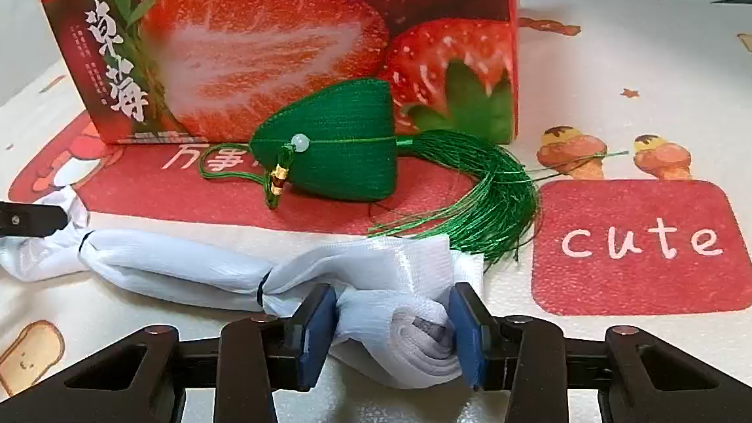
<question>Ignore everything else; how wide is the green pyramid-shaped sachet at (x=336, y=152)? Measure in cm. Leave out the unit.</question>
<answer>7.2</answer>
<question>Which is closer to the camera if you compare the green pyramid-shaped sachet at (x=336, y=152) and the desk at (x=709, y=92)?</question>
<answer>green pyramid-shaped sachet</answer>
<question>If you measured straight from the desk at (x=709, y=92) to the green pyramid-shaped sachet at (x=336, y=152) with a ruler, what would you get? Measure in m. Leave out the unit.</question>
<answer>0.241</answer>
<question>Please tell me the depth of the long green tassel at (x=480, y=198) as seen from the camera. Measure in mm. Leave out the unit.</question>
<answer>223</answer>
